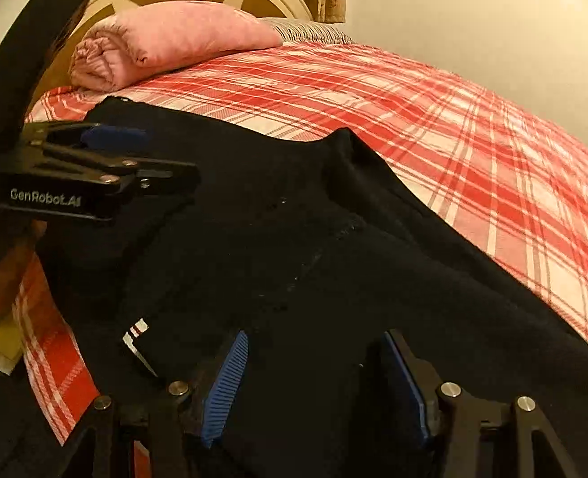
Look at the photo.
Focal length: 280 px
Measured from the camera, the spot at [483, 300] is 12.0 centimeters away.
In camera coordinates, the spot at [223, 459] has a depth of 8.1 centimeters.
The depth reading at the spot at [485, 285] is 13.6 centimeters.
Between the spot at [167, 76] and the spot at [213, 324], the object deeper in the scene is the spot at [167, 76].
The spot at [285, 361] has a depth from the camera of 10.9 centimeters.
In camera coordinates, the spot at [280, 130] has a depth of 27.6 centimeters.
